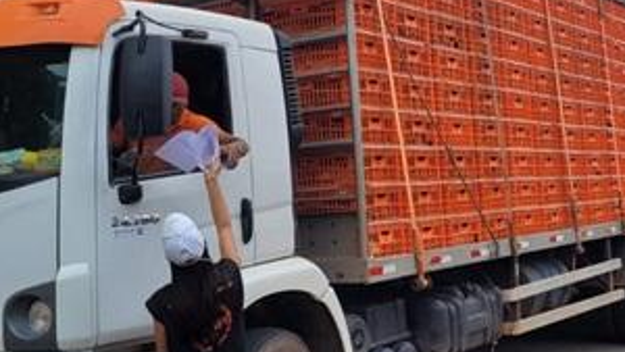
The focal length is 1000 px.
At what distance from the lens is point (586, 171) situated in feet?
30.1

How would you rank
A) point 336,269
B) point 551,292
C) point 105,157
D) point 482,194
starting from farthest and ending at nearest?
point 551,292
point 482,194
point 336,269
point 105,157

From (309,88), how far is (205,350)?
2.34 m

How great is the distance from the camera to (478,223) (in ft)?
24.2

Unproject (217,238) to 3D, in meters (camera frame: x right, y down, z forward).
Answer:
(-0.48, 0.32, 5.24)

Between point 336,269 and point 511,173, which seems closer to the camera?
point 336,269

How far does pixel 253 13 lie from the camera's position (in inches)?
261

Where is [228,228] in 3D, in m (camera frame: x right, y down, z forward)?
(-0.40, 0.25, 4.91)

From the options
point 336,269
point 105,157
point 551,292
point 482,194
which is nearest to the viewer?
point 105,157

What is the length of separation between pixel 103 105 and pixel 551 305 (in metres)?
5.38

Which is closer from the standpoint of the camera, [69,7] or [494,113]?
[69,7]

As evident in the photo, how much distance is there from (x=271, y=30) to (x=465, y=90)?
6.55 ft

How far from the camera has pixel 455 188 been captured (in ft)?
23.3

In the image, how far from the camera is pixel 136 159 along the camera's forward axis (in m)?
4.82

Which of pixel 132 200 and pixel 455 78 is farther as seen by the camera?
pixel 455 78

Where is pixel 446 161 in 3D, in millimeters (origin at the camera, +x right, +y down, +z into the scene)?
(950, -103, 7015)

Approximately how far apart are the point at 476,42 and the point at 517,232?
1554 millimetres

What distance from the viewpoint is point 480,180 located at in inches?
292

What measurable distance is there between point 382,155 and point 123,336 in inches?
86.5

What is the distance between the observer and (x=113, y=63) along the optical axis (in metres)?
4.92

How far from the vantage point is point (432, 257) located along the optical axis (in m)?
6.70

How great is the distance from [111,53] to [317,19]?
1774 millimetres

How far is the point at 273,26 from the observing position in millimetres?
6548
